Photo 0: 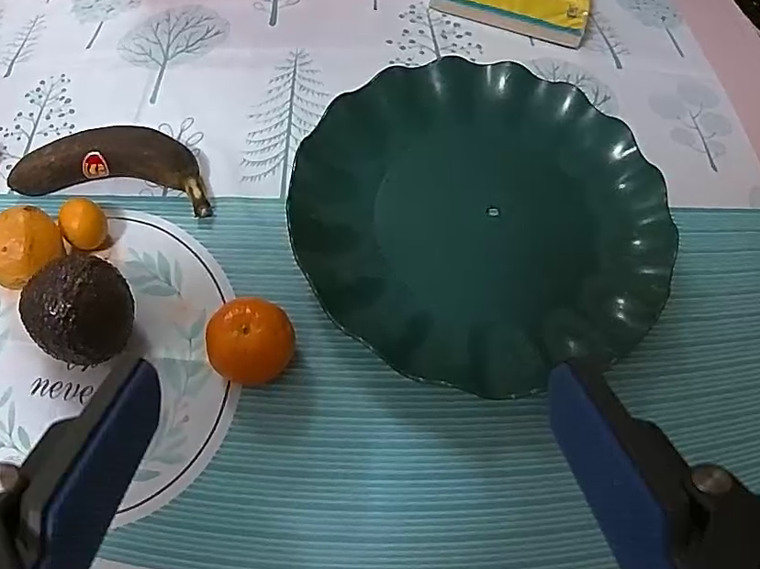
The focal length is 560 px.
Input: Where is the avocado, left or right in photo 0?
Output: left
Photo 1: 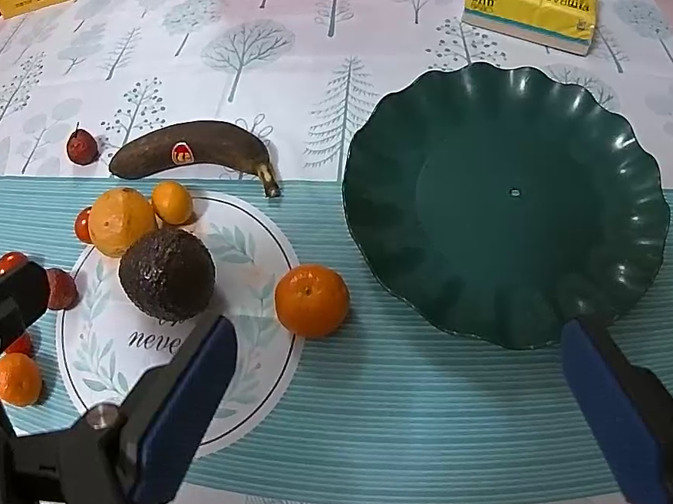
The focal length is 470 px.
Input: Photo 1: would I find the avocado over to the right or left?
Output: left
